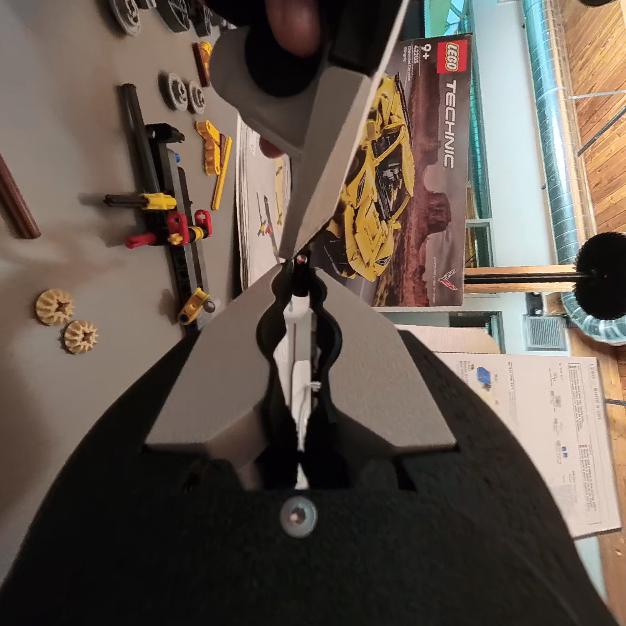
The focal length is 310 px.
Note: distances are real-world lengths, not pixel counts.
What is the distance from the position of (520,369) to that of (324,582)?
595 mm

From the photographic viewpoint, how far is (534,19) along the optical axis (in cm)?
326.0

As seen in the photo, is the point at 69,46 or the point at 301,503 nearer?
the point at 301,503

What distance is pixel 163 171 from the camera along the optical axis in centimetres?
15.2

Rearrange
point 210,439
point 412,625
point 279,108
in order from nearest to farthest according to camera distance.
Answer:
1. point 412,625
2. point 210,439
3. point 279,108

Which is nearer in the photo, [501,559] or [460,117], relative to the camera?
[501,559]

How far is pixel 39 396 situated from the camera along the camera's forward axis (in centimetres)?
10.1

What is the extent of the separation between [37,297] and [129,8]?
0.133 metres

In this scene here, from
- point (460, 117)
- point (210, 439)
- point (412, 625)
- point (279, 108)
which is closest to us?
point (412, 625)

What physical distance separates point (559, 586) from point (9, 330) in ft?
0.462

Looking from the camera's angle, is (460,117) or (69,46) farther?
(460,117)

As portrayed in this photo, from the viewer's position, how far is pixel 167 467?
0.061m

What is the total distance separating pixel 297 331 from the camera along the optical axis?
0.534 meters

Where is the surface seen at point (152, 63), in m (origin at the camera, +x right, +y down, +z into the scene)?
(-0.085, -0.132, 0.156)

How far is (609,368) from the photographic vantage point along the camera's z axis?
332.3 cm

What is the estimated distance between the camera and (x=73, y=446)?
0.114 m

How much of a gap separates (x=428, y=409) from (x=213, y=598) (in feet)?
0.173

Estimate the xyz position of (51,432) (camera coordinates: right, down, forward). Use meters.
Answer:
(-0.091, 0.041, 0.106)

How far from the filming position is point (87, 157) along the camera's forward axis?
0.118 m

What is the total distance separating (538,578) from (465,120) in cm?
53.6

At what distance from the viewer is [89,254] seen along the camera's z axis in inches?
4.72

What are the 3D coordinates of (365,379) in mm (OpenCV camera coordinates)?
(13, 17, 80)

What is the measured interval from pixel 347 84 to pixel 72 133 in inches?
4.04
